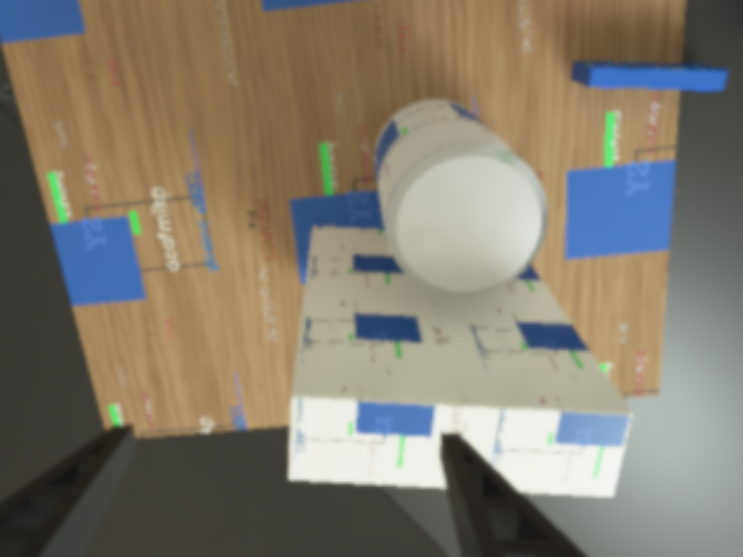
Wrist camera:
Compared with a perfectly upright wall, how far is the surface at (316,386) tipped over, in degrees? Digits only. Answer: 2
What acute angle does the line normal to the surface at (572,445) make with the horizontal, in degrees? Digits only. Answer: 90
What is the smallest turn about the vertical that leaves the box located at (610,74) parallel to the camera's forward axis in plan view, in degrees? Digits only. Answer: 82
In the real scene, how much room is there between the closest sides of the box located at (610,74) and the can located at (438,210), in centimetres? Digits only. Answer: 5.2
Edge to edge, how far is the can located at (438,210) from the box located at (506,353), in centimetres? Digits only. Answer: 1.3
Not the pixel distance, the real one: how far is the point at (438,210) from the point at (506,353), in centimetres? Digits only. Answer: 6.3
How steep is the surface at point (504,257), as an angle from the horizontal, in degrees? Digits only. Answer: 0
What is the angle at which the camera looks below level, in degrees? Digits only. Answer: 66
